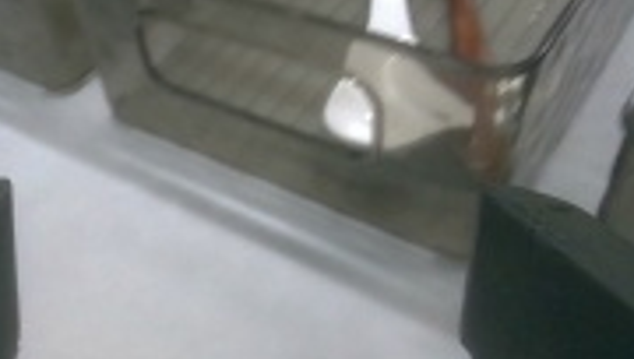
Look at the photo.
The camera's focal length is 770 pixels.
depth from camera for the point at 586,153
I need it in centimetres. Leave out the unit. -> 26.8
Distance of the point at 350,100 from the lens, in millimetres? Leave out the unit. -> 263
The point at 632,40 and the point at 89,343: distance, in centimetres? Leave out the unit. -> 22.2
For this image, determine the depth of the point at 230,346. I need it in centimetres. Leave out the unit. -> 22.4
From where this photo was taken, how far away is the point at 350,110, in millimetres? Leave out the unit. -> 257
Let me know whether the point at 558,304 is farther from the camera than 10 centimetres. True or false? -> false
